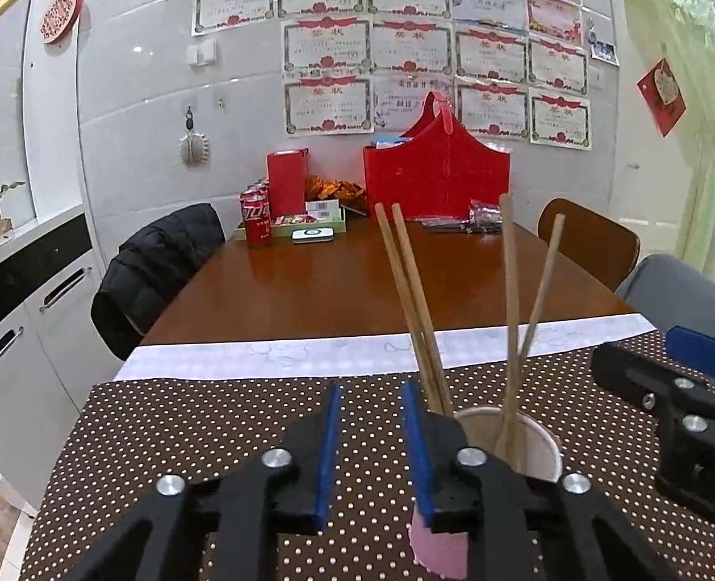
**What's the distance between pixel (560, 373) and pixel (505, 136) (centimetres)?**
96.3 centimetres

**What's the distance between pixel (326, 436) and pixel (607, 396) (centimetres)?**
38.9 centimetres

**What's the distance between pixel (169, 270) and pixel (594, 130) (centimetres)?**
148.5 centimetres

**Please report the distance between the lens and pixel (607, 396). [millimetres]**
321 millimetres

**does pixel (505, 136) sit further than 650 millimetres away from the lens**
Yes

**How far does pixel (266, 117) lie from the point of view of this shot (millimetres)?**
994 millimetres

